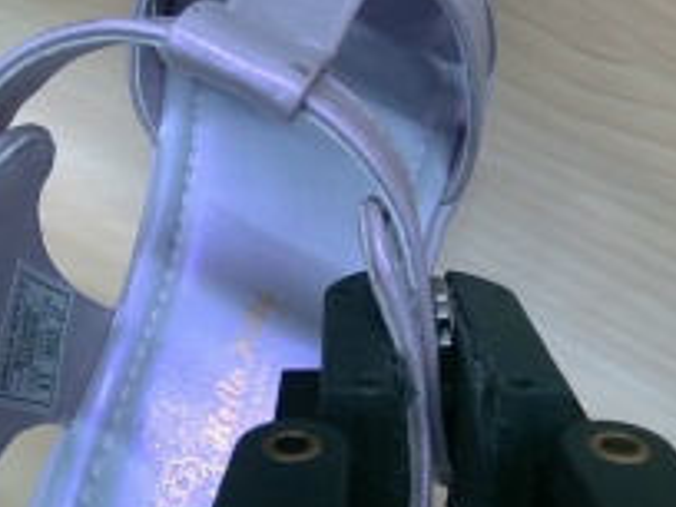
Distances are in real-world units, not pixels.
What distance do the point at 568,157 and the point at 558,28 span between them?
3.8 cm

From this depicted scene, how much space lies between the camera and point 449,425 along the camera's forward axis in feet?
0.301

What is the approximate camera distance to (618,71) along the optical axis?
193mm

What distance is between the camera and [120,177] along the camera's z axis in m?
0.185

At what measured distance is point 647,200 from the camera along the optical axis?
0.184 metres

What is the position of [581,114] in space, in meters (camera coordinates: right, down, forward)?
(0.064, -0.037, 0.190)

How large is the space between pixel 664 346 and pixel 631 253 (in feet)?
0.080

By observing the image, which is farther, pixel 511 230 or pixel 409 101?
pixel 511 230

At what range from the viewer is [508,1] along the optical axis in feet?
0.652

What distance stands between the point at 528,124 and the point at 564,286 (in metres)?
0.044

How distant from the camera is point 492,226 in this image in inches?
7.15

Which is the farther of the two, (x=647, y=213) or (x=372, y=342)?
(x=647, y=213)

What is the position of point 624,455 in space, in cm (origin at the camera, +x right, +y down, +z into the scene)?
(2.8, 2.0, 7.0)

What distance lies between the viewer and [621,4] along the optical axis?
199mm

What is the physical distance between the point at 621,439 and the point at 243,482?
3.8 cm

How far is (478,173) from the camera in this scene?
0.609 feet

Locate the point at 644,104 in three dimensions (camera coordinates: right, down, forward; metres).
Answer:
(0.081, -0.040, 0.191)

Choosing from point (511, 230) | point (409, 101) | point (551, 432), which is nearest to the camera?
point (551, 432)

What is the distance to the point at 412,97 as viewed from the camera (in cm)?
15.9

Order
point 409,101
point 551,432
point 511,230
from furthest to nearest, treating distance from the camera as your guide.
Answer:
point 511,230 → point 409,101 → point 551,432

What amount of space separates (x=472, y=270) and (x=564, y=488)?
0.114m

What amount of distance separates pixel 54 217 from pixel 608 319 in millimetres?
140
